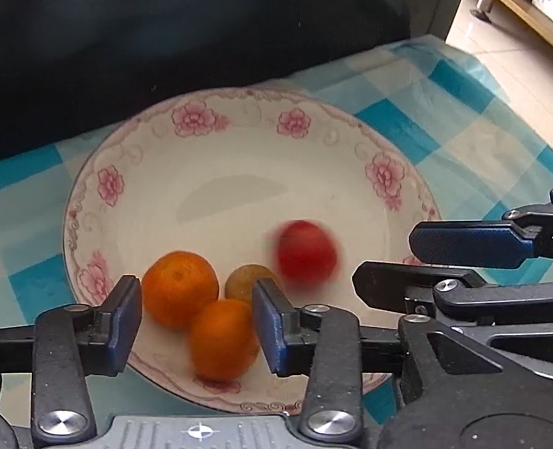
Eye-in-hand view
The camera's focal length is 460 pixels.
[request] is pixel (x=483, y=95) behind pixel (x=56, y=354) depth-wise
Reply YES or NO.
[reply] YES
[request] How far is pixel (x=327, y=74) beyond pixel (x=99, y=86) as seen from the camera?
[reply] It's 8.4cm deeper.
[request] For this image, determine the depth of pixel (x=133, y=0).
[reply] 21.7cm, roughly.
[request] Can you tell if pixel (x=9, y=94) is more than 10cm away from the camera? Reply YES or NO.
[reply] YES
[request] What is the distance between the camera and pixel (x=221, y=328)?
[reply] Roughly 16.4cm.
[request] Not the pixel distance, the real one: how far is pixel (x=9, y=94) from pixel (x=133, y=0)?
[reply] Just about 8.9cm.
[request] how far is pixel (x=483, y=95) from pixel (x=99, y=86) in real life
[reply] Best guess: 28.9cm.
